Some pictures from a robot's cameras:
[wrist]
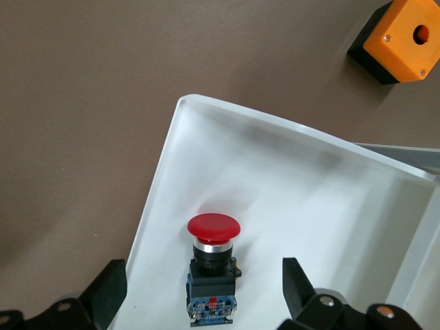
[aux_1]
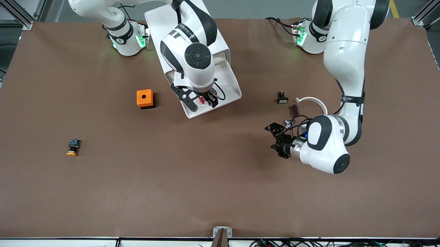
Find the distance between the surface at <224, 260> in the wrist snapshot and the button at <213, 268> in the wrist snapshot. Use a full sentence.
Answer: The distance separating the surface at <224, 260> in the wrist snapshot and the button at <213, 268> in the wrist snapshot is roughly 0.4 inches.
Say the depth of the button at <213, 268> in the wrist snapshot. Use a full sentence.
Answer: The distance between the camera and the button at <213, 268> in the wrist snapshot comes out to 7.4 inches.
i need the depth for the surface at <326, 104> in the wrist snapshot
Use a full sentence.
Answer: The estimated depth of the surface at <326, 104> in the wrist snapshot from the camera is 14.6 inches.
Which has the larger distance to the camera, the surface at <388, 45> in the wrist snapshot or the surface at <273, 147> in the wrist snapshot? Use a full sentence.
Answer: Of the two, the surface at <388, 45> in the wrist snapshot and the surface at <273, 147> in the wrist snapshot, the farther is the surface at <388, 45> in the wrist snapshot.
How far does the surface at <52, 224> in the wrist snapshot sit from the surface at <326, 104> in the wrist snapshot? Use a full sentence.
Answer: The Euclidean distance from the surface at <326, 104> in the wrist snapshot to the surface at <52, 224> in the wrist snapshot measures 15.7 inches.
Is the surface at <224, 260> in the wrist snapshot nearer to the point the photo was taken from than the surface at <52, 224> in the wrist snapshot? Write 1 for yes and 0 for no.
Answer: 1
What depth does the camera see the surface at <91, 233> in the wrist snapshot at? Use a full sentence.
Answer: The scene depth at the surface at <91, 233> in the wrist snapshot is 13.7 inches.
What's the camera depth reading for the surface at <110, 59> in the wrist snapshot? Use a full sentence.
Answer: The surface at <110, 59> in the wrist snapshot sits 12.4 inches from the camera.
